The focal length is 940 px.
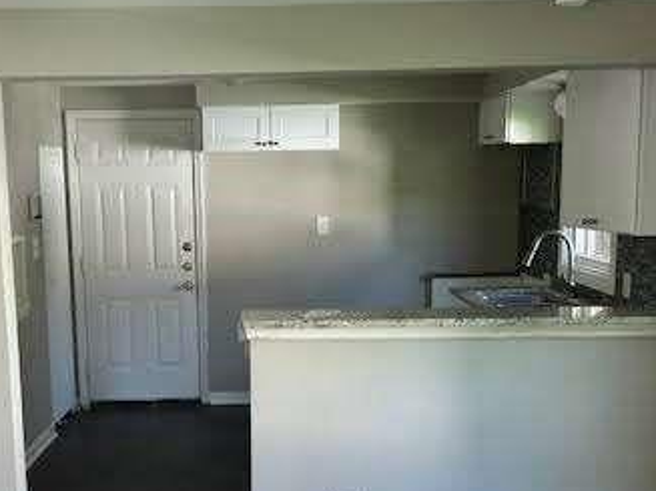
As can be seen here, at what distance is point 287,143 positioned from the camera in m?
6.07

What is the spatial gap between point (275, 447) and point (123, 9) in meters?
1.76

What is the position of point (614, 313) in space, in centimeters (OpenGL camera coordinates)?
(110, -27, -367)

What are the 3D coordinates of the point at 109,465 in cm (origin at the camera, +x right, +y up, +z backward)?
(-122, -123, -510)

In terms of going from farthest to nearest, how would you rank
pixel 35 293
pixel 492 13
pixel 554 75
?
pixel 35 293, pixel 554 75, pixel 492 13

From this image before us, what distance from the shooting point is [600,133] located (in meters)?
4.19

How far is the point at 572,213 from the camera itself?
4516 millimetres

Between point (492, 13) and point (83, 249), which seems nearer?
point (492, 13)

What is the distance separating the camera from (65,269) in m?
6.25

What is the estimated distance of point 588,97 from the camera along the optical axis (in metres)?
4.32

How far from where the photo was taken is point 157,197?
632 centimetres

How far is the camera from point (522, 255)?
6.26 meters

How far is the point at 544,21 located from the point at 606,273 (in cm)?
156

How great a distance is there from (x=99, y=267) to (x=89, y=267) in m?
0.07

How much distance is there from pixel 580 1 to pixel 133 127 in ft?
11.8

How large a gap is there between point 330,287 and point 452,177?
43.0 inches

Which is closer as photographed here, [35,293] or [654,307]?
[654,307]

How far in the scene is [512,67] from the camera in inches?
141

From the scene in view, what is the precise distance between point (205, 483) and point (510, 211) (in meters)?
2.84

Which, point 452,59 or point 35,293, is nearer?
point 452,59

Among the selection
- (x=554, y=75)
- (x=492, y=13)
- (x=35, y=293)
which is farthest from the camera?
(x=35, y=293)

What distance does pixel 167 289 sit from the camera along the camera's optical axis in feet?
21.0

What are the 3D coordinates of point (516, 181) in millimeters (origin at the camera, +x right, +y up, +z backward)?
(1239, 415, -6344)
